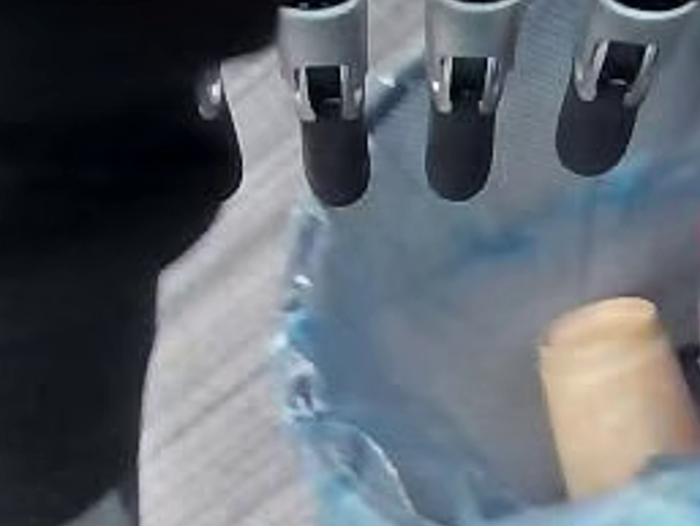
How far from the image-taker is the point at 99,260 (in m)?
0.059

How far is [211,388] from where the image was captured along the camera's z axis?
68.8 centimetres

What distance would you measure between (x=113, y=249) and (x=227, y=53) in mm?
16

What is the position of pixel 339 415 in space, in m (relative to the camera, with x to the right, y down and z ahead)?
(-0.005, 0.059, 0.315)

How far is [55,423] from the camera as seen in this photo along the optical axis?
68mm

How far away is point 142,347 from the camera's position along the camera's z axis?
75 mm

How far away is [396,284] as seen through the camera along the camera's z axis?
1.251 feet

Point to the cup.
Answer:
[619,401]

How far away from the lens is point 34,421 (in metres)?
0.065

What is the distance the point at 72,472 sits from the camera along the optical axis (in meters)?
0.074

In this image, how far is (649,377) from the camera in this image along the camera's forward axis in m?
0.359

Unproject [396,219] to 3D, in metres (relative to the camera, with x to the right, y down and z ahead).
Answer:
(0.021, -0.019, 0.373)
